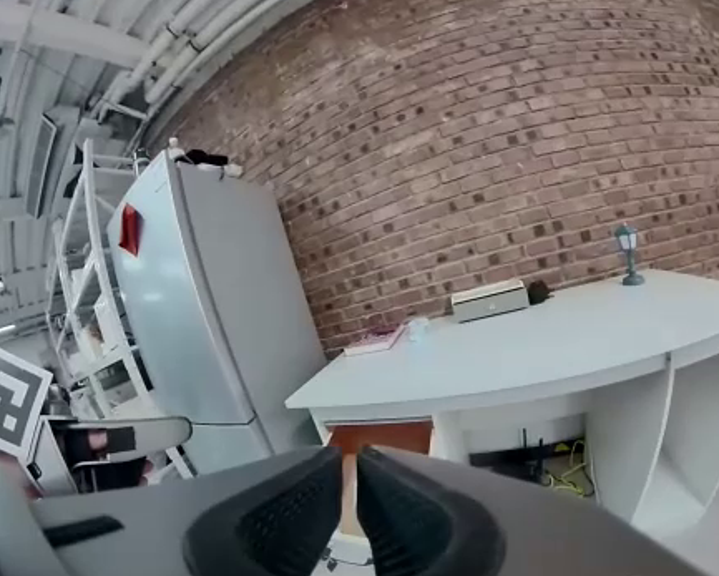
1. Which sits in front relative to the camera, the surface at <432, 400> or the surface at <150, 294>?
the surface at <432, 400>
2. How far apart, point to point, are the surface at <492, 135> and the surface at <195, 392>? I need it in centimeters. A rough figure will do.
139 centimeters
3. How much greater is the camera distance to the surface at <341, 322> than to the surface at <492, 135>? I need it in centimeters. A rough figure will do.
30 centimeters
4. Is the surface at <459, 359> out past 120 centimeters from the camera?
nope
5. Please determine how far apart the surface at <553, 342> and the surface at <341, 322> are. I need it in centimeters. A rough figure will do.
86 centimeters
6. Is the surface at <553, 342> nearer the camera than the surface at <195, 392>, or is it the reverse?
the surface at <553, 342>
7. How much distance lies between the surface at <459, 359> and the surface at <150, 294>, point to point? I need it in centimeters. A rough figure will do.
93 centimeters
